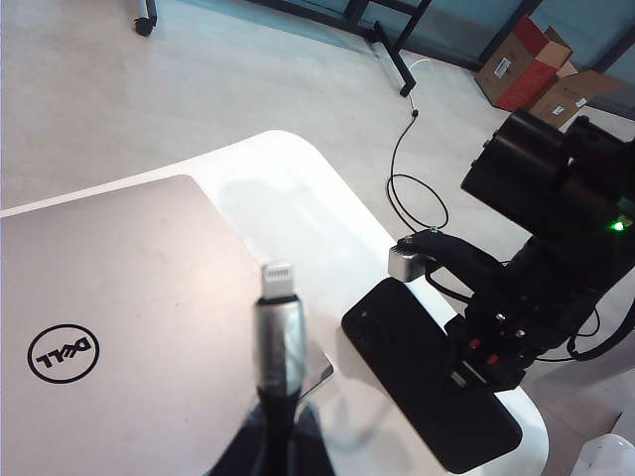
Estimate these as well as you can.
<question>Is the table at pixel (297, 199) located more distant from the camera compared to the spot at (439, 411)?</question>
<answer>Yes.</answer>
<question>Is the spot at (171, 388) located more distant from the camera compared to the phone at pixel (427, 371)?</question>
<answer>No.</answer>
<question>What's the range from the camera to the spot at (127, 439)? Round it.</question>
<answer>~28 centimeters.</answer>
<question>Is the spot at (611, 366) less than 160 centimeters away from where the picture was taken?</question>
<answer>Yes.</answer>
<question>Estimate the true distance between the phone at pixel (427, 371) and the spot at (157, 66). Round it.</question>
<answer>~159 centimeters.</answer>
